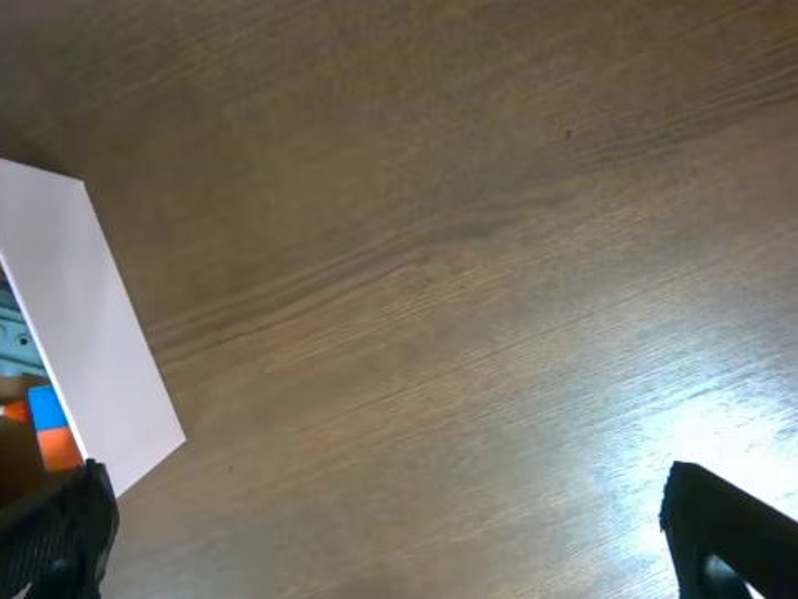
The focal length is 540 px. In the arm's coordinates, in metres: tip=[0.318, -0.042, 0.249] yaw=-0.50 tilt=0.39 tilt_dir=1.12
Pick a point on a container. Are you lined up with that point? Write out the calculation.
Container: at (82, 316)
Spot straight below the gripper: (387, 336)
Error right in the picture: about -0.168 m
Error up in the picture: about 0.016 m
Picture right, in the arm's axes = (cos(yaw), sin(yaw)) = (cos(-0.50), sin(-0.50)) = (0.878, -0.479)
Picture up, in the arm's axes = (-sin(yaw), cos(yaw)) = (0.479, 0.878)
Move = error right * picture right + error up * picture up = -0.168 * (0.878, -0.479) + 0.016 * (0.479, 0.878) = (-0.140, 0.095) m
Target = tip + move = (0.318, -0.042) + (-0.140, 0.095) = (0.178, 0.053) m
Length of the move = sqrt((-0.140)^2 + 0.095^2) = 0.169 m
Lined up (within 0.02 m)? 0.169 >= 0.02, so no
